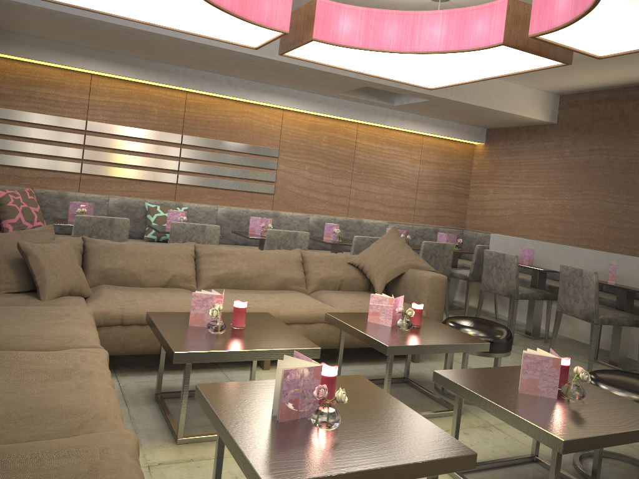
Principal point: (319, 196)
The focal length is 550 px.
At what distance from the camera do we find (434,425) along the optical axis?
175cm

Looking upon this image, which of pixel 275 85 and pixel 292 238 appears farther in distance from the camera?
pixel 275 85

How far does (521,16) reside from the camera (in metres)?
2.63

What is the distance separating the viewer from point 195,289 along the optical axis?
11.7ft

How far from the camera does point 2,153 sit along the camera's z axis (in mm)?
4928

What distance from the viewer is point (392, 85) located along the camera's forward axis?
5204 millimetres

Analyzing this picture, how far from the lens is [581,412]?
2.02m

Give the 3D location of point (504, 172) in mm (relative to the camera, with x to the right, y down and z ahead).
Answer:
(2295, -294, 6842)

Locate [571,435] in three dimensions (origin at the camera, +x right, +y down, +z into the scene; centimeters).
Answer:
(82, 78, 180)

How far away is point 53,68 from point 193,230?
7.28ft

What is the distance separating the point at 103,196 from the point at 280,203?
1874 millimetres

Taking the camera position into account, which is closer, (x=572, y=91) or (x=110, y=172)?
(x=110, y=172)

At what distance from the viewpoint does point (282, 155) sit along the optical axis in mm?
6134

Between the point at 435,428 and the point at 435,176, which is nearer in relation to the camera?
the point at 435,428

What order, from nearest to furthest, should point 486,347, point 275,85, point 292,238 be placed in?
1. point 486,347
2. point 292,238
3. point 275,85

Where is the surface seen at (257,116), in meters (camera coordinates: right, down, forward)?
(-0.67, -0.86, 5.97)

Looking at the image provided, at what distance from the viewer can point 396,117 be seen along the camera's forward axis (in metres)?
6.55

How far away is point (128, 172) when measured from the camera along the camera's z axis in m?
5.40

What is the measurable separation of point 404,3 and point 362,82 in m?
1.31

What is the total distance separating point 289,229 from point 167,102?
1842 mm

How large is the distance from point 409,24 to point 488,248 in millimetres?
3285

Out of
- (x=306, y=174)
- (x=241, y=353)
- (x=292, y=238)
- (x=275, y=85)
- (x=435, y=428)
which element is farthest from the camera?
(x=306, y=174)

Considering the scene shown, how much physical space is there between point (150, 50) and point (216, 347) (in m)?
3.33
